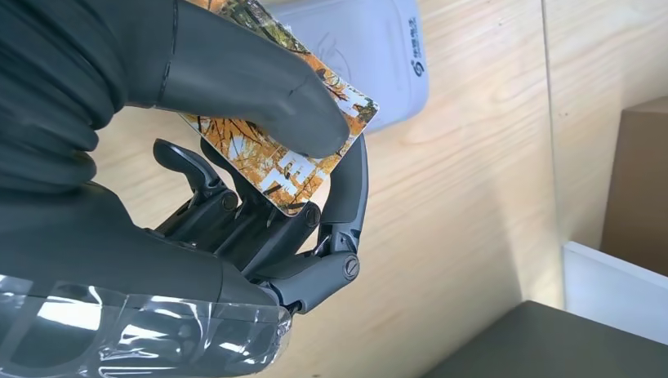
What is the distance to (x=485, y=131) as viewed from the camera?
0.306 metres

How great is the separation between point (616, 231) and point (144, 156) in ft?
1.655

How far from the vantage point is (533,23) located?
0.969 feet

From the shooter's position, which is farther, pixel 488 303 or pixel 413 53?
pixel 488 303

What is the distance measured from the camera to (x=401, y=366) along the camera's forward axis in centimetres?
34.6

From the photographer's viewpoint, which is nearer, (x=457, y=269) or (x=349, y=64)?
(x=349, y=64)

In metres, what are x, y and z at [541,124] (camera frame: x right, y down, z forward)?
(0.198, -0.062, 0.334)

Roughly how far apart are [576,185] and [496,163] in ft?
0.441

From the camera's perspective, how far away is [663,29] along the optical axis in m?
0.373

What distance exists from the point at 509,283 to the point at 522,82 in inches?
8.39

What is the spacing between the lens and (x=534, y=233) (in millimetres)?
376

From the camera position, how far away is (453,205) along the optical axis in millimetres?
316

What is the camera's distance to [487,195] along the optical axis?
13.00 inches

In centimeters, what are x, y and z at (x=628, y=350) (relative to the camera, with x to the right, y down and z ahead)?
(23.3, 12.8, 27.5)

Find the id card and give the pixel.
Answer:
(294, 166)

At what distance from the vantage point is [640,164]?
376 mm

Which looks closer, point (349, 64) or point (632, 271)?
point (349, 64)

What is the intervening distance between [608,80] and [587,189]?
0.119 meters
